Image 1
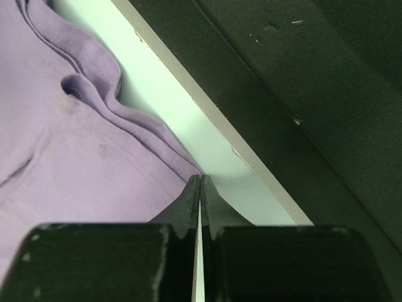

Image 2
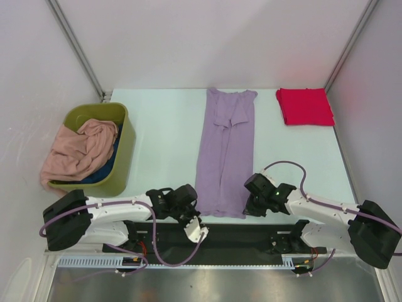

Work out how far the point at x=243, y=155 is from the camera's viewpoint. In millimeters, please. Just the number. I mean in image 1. 135
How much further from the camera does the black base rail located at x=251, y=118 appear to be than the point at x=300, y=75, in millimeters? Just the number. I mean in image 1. 25
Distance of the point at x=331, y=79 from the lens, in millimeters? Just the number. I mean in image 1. 101
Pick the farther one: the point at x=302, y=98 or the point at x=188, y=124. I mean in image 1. point at x=188, y=124
